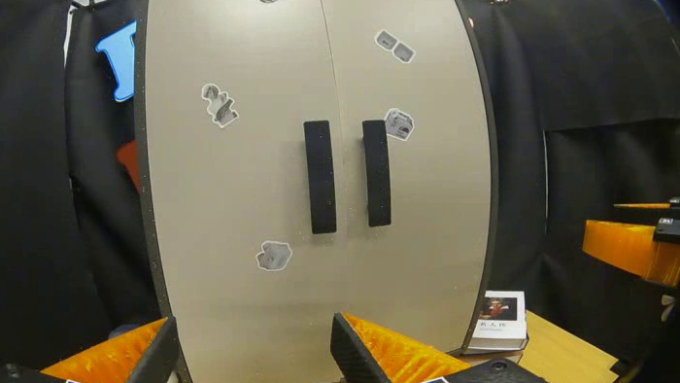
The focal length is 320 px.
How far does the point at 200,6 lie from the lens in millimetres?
328

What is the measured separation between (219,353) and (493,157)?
1.782 ft

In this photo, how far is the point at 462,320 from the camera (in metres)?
0.491

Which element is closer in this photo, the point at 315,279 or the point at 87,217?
the point at 315,279

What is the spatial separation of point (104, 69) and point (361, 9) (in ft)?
3.224

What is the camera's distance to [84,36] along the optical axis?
72.7 centimetres

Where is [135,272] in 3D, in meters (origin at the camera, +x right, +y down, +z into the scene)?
(-0.723, 0.352, 0.917)

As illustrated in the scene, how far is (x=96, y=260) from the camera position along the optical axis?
33.16 inches

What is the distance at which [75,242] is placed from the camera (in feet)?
2.448

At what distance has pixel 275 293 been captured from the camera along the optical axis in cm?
39.7

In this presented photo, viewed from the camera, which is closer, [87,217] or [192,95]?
[192,95]

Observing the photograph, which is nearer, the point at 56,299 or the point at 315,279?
the point at 315,279

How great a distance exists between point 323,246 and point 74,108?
1.031 m

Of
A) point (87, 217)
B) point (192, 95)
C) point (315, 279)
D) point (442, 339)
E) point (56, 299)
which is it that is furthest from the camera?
point (87, 217)

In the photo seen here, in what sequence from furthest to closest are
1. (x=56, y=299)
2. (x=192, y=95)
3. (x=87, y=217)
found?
1. (x=87, y=217)
2. (x=56, y=299)
3. (x=192, y=95)

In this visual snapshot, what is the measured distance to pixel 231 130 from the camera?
0.358 meters

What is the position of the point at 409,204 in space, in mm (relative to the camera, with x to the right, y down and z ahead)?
(98, 21, 428)

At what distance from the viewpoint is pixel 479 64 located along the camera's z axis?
43.2 centimetres

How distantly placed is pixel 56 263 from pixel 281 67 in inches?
37.56

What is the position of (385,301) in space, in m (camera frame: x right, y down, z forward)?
(0.076, 0.186, 0.443)

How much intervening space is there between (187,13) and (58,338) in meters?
1.092

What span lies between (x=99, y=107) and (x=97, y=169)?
0.847 ft

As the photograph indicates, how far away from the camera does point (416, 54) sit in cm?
40.8
